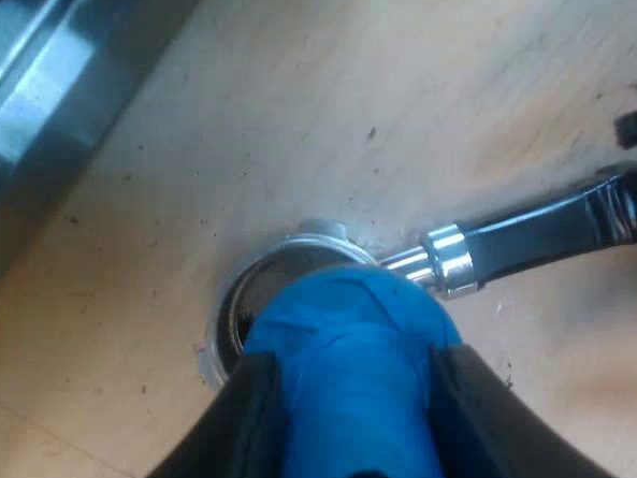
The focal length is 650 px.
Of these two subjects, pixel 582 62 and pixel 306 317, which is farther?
pixel 582 62

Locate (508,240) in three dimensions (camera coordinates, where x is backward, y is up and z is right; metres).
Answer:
(-0.216, 0.000, 0.063)

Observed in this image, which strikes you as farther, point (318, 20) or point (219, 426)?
point (318, 20)

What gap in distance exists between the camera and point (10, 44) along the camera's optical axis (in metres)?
0.173

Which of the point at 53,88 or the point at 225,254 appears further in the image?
the point at 225,254

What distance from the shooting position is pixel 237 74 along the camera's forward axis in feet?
0.770

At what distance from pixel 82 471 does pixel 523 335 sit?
0.535 ft

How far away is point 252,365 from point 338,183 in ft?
0.442

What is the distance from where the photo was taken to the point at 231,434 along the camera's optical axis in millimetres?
87

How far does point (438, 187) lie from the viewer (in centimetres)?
24.1

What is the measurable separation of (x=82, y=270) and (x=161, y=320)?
0.032 m

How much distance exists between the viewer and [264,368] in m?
0.108

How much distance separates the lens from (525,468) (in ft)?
0.250

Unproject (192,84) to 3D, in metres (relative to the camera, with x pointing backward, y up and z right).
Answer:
(-0.233, 0.055, -0.044)

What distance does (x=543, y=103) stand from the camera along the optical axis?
0.248 meters

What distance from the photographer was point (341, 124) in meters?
0.238
